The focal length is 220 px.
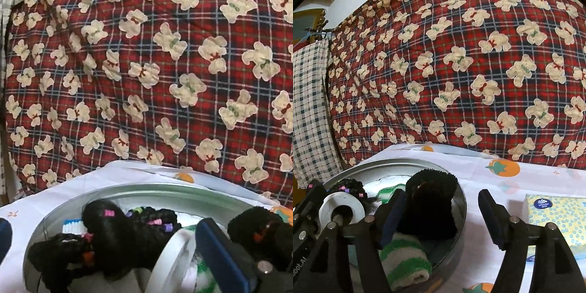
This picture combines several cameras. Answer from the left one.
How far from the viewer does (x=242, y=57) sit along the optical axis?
1.223ft

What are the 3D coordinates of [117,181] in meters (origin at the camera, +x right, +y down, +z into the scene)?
(-0.060, 0.072, 0.452)

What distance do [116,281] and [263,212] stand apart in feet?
0.54

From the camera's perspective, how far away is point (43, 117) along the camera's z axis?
663 mm

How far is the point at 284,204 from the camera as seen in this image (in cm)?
40.4

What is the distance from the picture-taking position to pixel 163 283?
4.56 inches

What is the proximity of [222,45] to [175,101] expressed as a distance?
0.510 ft

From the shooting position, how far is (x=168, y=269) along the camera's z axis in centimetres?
11.8

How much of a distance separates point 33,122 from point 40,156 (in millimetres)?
120

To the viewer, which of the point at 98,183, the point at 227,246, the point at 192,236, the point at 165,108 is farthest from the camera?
the point at 165,108

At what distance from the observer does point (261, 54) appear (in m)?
0.35

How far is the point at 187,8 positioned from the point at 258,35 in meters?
0.15

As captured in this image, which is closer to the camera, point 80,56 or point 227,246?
point 227,246

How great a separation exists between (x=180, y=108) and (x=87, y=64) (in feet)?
0.90

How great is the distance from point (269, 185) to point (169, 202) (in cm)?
25.4

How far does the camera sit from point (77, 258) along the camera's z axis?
0.13 meters

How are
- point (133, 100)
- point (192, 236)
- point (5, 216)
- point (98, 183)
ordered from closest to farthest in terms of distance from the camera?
point (192, 236), point (5, 216), point (98, 183), point (133, 100)

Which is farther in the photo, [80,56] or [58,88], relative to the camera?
[58,88]

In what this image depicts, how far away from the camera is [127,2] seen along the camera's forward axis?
0.45m

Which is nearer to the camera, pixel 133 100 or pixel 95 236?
pixel 95 236

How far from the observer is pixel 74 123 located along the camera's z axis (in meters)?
0.63

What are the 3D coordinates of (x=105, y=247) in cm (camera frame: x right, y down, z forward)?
(-2.4, 6.3, 12.6)

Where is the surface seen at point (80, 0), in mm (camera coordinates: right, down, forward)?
(-163, -411, 503)
